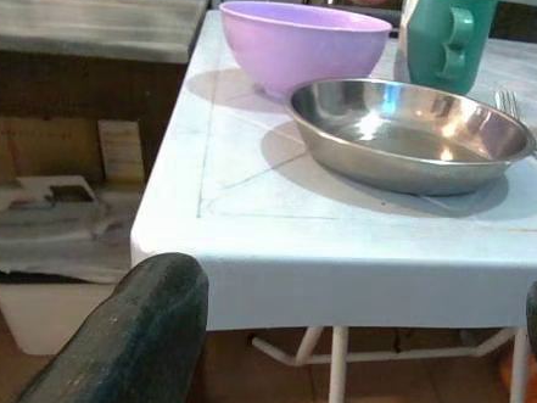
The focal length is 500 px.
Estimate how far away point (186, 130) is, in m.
0.341
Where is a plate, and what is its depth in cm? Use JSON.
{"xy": [410, 135], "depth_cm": 36.6}
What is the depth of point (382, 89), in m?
0.374
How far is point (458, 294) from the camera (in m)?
0.242
